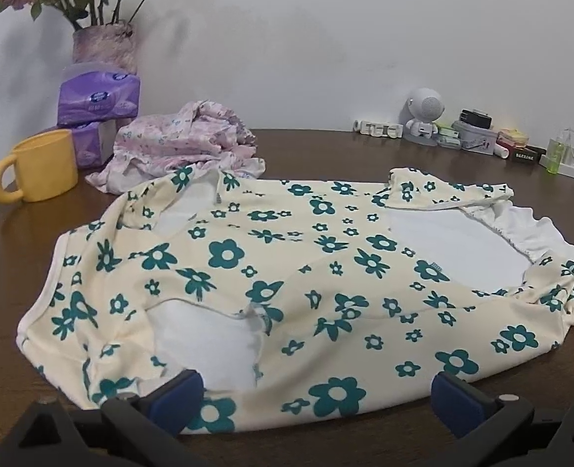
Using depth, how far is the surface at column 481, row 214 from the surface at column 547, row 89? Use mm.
About 772 mm, straight-line.
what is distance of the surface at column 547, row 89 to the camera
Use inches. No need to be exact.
Roughly 33 in.
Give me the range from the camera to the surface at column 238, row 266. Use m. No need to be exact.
Close to 0.29 m.
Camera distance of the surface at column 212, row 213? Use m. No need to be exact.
The depth is 0.35 m.
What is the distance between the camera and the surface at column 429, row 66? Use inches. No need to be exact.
It's roughly 31 in from the lens.
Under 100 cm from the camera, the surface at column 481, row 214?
yes
